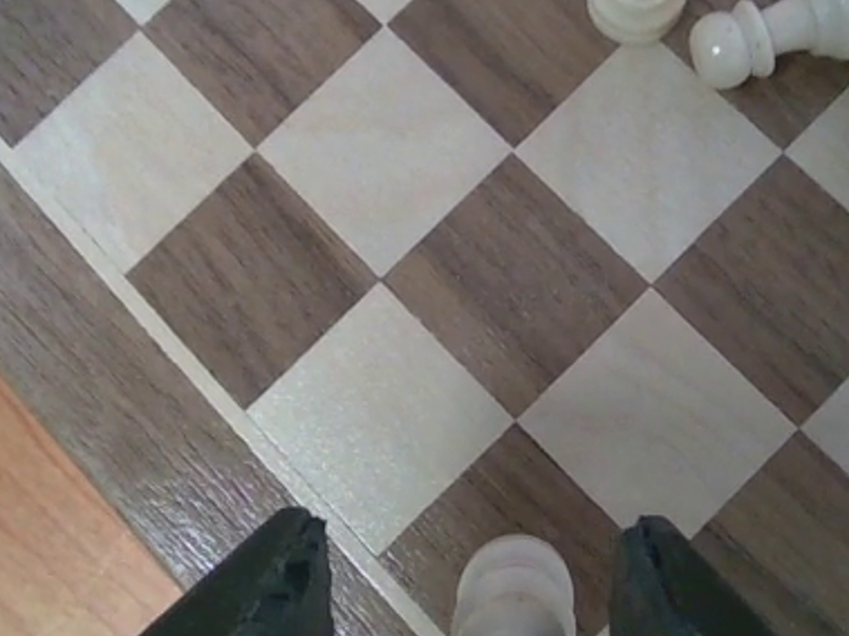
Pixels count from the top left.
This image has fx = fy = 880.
how far from the pale pawn at (834, 14) are the gripper tips right now
Tell me briefly.
Roughly 3.6 in.
What's the approach distance from the fingertips to the dark square at (28, 25)? Answer in a sentence.
I'd say 3.2 in.
In the approach direction, what's the distance between the fingertips and the board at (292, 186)? Tell me briefly.
2.4 in in the pointing direction.
